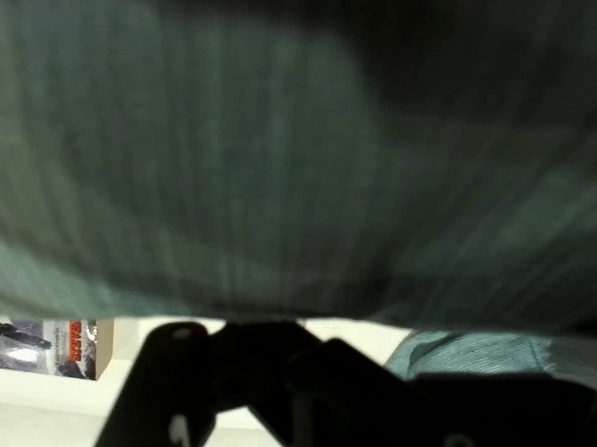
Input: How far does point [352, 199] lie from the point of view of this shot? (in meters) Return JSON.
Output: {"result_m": 0.064}
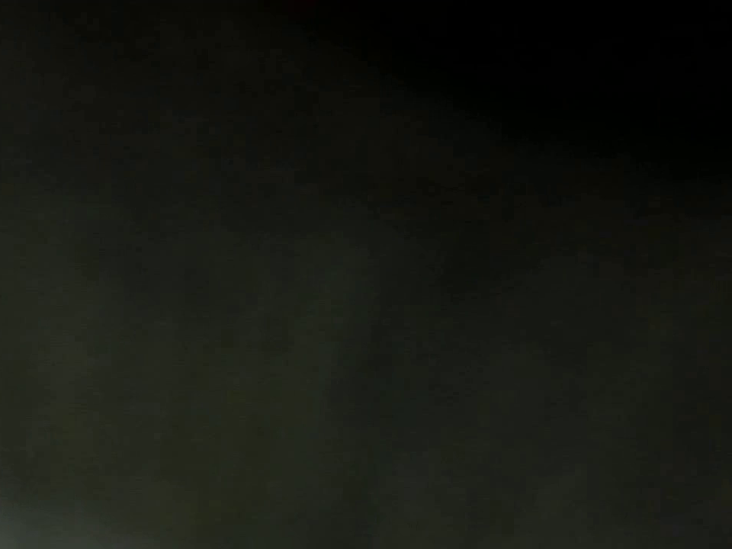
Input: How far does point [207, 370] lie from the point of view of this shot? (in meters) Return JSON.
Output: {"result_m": 0.023}
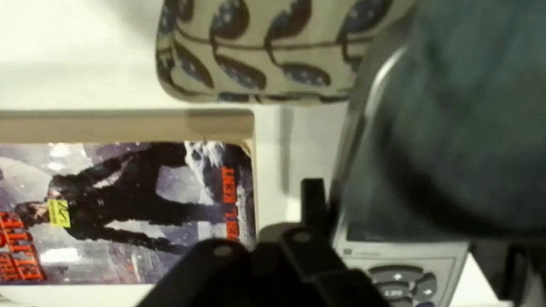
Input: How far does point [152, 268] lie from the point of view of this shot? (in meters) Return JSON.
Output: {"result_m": 0.314}
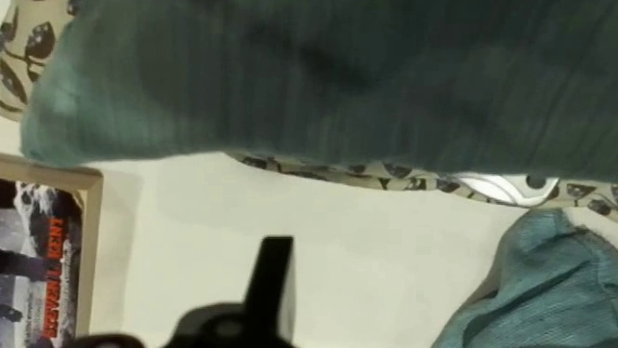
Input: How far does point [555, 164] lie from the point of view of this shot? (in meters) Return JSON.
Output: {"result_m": 0.166}
